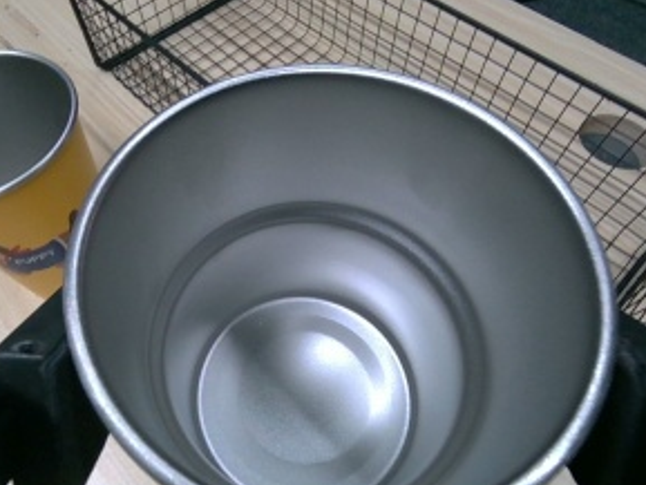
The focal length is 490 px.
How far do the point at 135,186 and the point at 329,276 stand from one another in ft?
0.168

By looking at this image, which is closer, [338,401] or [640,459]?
[640,459]

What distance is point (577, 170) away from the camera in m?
0.326

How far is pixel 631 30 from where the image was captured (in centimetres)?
147.9

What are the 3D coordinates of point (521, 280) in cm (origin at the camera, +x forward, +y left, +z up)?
(7.5, -2.9, -0.6)

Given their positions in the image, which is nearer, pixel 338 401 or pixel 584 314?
pixel 584 314

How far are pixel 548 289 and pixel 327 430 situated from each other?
5.3cm

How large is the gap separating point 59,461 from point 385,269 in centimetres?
6.6

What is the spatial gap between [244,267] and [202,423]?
0.033 metres

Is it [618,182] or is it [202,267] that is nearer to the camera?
[202,267]

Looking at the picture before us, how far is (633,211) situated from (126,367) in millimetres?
332

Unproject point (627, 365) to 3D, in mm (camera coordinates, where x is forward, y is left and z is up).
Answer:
(66, -38, -16)

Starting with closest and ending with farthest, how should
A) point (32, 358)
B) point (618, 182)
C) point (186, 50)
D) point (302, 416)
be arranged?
point (32, 358)
point (302, 416)
point (618, 182)
point (186, 50)

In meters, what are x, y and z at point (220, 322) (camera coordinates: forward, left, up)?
(0.105, 0.023, -0.018)

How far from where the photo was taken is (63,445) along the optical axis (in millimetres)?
63

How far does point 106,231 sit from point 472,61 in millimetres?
376

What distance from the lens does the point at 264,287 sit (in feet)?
0.351

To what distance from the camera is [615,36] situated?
1.460 metres

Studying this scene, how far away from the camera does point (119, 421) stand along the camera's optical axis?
0.047m

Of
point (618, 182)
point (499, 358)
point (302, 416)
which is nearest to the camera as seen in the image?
point (499, 358)

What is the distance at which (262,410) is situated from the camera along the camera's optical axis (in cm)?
10.1

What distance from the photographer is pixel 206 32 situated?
385mm

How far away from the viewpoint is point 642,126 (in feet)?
1.176
